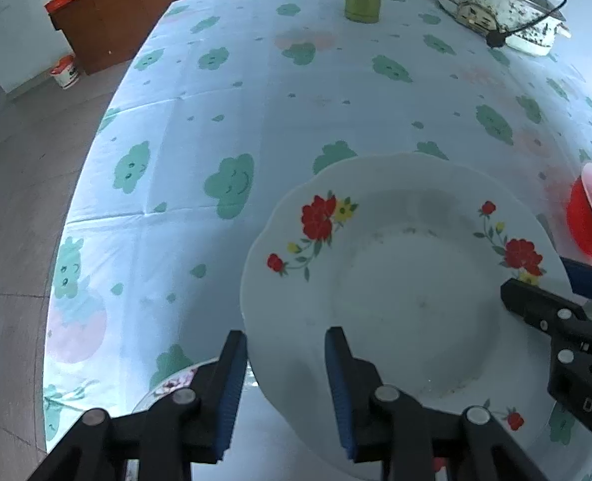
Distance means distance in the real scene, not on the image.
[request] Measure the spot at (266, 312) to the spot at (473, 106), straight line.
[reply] about 0.35 metres
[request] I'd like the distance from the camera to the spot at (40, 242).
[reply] about 1.22 metres
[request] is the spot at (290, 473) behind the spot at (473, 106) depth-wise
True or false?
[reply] false
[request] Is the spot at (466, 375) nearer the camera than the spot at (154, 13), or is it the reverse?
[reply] the spot at (466, 375)
